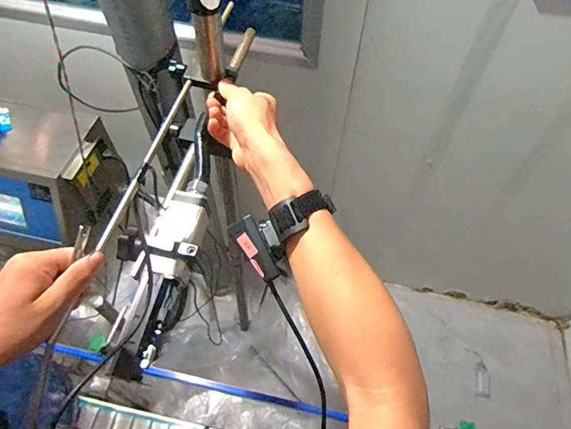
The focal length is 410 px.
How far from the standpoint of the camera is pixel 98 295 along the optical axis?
112.4cm

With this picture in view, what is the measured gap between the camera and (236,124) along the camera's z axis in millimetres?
428

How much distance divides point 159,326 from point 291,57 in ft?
2.270

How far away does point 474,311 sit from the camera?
1.747 meters

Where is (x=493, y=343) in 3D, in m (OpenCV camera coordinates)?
(0.942, 0.584, 1.846)

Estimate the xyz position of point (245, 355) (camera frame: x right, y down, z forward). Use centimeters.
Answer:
(-14.4, 51.2, 148.4)

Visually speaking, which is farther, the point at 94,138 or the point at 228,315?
the point at 228,315

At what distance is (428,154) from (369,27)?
0.439 meters

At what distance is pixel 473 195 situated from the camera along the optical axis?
1329 millimetres

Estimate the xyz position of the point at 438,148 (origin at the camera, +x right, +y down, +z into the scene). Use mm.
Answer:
(427, -185, 1135)

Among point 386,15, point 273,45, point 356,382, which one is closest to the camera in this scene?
point 356,382

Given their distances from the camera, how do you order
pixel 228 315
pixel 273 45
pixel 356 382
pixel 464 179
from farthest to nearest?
pixel 228 315 > pixel 464 179 > pixel 273 45 > pixel 356 382

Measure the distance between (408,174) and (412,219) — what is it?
0.877 ft

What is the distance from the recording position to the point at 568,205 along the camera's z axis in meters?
1.288

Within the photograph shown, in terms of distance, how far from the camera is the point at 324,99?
3.298ft

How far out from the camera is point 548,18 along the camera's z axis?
0.756 metres

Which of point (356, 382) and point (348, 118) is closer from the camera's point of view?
point (356, 382)

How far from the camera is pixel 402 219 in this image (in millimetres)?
1457

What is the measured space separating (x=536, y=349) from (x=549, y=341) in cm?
6.0

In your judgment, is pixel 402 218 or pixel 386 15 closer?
pixel 386 15

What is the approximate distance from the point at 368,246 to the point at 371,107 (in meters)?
0.692

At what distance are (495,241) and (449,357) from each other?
0.609 meters

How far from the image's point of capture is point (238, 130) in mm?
427
